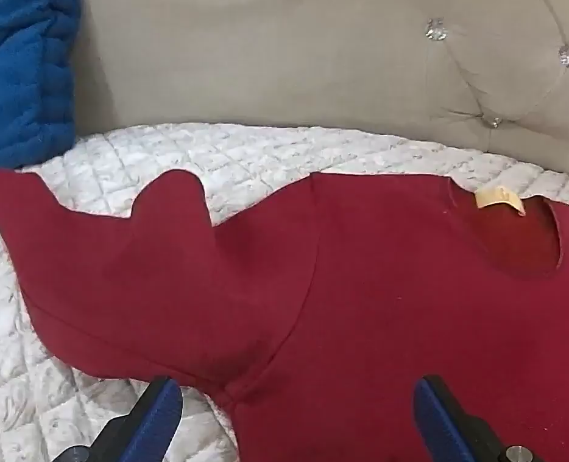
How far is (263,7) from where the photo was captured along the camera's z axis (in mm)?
371

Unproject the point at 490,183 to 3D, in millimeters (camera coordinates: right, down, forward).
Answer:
(199, -52, 324)

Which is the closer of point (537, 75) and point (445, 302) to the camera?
point (445, 302)

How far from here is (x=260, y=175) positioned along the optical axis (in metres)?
0.329

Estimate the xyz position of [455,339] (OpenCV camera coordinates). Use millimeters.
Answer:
(92, 56, 179)

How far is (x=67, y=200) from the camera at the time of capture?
32.0 cm

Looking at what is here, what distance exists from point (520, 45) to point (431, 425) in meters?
0.403

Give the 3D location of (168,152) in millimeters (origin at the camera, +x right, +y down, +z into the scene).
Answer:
(-122, -85, 379)

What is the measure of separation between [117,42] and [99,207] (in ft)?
0.883

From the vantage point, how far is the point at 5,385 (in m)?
0.170

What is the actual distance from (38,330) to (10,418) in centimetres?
5.7

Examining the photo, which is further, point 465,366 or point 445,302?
point 445,302

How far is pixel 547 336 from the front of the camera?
0.180m

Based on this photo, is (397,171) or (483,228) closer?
(483,228)

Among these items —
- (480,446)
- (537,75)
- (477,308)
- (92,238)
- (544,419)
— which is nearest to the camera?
(480,446)

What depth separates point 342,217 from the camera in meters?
0.250

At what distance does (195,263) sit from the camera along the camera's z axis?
0.622 feet

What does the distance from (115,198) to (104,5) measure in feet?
0.978

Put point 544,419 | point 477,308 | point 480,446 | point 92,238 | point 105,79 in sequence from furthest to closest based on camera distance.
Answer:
1. point 105,79
2. point 92,238
3. point 477,308
4. point 544,419
5. point 480,446

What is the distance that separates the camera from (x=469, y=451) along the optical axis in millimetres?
67

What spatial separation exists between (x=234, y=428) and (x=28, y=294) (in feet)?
0.525

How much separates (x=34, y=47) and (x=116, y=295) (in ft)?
1.222

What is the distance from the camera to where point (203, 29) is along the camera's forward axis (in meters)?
0.399
